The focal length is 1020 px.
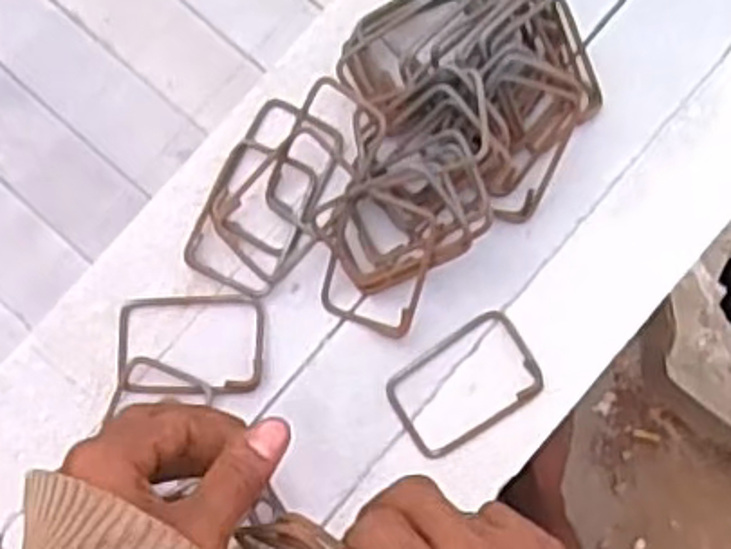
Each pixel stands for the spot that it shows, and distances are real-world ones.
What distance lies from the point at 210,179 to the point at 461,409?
221 mm

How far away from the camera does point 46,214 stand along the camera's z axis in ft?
2.834

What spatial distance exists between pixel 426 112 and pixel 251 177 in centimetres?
12.1

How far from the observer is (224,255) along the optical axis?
25.97 inches

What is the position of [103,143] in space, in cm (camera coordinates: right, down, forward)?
(-22.1, -11.1, 86.3)

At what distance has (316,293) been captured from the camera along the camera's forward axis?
66.3 cm

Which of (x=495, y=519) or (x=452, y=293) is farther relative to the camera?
(x=452, y=293)

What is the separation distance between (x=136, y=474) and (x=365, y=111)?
315 mm

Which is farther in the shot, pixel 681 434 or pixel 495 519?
pixel 681 434

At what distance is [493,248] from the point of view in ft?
2.183

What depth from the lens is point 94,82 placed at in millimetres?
871

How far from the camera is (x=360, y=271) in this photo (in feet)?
2.153

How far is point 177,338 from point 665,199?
334mm

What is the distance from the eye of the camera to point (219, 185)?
2.182ft

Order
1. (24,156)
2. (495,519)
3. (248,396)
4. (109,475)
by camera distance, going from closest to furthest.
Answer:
(109,475) < (495,519) < (248,396) < (24,156)

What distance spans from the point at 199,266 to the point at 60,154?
0.887 ft

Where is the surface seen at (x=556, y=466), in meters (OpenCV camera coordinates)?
(0.234, 0.235, 1.239)

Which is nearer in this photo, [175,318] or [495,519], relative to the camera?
[495,519]

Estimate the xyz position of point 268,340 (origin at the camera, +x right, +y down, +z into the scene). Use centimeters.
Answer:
(-6.3, 4.3, 65.9)

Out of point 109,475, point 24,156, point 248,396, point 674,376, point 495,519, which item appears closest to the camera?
point 109,475

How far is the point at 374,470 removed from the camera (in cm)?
65.5

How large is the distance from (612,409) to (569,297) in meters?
0.675

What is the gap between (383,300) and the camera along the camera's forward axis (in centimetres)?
66.0
